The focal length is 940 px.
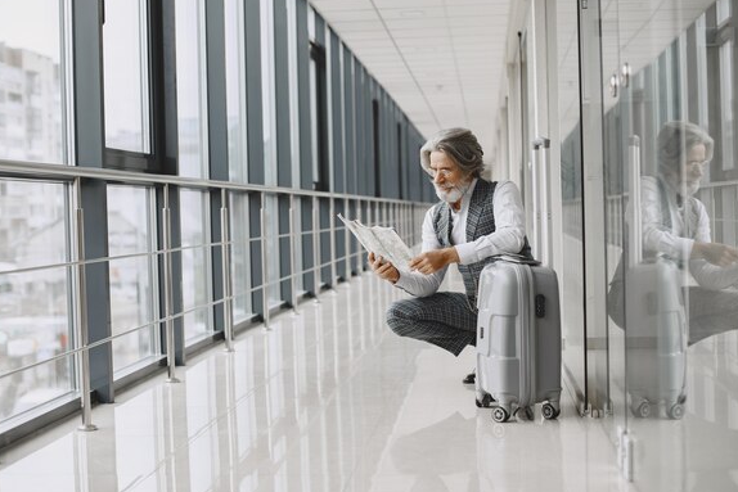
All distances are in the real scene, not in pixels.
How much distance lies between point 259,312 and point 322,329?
0.55 metres

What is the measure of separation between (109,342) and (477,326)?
3.88ft

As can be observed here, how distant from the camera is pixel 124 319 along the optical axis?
3457 mm

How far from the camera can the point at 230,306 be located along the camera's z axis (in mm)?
4098

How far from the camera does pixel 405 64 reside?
379 inches

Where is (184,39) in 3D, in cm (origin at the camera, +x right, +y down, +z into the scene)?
(-86, -97, 442)

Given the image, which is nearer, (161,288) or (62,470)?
(62,470)

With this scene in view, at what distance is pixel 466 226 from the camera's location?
2.87 metres

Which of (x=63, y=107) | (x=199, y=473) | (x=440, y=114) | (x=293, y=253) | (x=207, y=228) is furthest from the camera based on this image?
(x=440, y=114)

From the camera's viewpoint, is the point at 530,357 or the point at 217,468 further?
the point at 530,357

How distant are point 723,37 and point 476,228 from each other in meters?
1.63

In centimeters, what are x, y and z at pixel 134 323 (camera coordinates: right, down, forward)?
(-89, 29, 358)

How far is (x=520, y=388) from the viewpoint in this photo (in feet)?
8.42

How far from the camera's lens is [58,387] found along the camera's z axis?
9.59 feet

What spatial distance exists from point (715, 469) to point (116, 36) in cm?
285

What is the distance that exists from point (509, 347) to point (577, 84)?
30.6 inches

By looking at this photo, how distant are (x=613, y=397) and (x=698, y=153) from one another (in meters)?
1.02

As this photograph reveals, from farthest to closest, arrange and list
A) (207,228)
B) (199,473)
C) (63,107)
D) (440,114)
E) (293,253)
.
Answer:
(440,114)
(293,253)
(207,228)
(63,107)
(199,473)

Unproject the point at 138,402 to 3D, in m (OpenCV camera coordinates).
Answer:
(-0.74, 0.50, 3.01)

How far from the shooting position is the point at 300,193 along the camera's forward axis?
228 inches

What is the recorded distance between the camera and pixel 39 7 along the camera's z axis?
114 inches

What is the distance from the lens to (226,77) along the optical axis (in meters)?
5.07

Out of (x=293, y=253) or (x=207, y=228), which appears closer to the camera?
(x=207, y=228)
